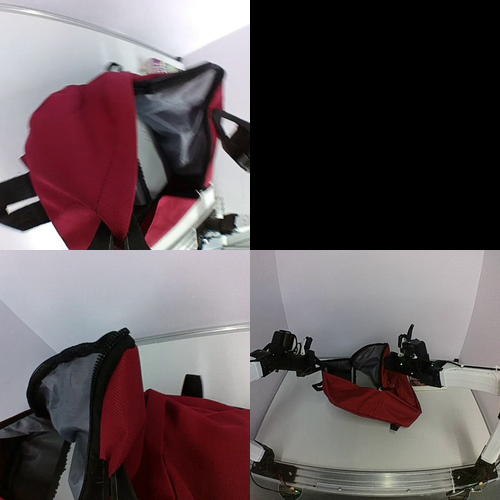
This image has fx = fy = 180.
1. How far is the spot at (103, 449) located from the spot at (209, 305) in mm? A rough figure will do.
433
2. Find the depth of the spot at (103, 449). Give it in mm. A rough figure will do.
82
3. closer one? the spot at (115, 470) / the spot at (183, 280)
spot at (115, 470)
4. From where this photo was taken, how far away is the spot at (225, 323) in mm? A rough figure will do.
415
5. If I'm looking through this camera, how far away is the spot at (209, 305) in mm? A rough figure will do.
390
6. i need the depth for the spot at (106, 441)
Give it in mm. A rough figure will do.
83
